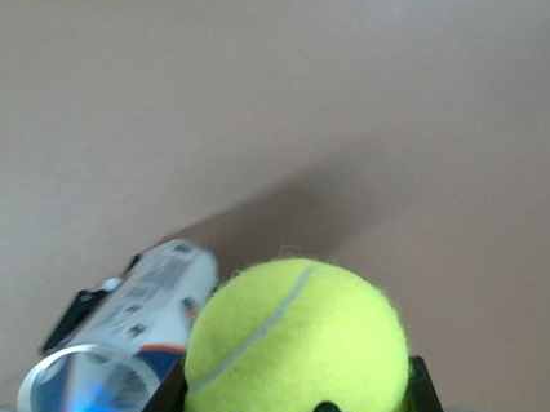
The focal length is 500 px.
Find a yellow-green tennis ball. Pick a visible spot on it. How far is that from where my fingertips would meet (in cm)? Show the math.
Where the fingertips would meet: at (299, 377), depth: about 16.4 cm
Yellow-green tennis ball: at (298, 358), depth: about 11.3 cm
Forward = object depth - fingertip depth = 11.3 - 16.4 = -5.1 cm
Right of the fingertips: about 0.3 cm
Down from the fingertips: about -2.3 cm
Straight-line distance = sqrt(forward^2 + right^2 + down^2) = sqrt((-5.1)^2 + 0.3^2 + (-2.3)^2) = 5.6 cm
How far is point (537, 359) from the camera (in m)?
0.503
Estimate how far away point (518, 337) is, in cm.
49.7
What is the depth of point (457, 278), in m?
0.480
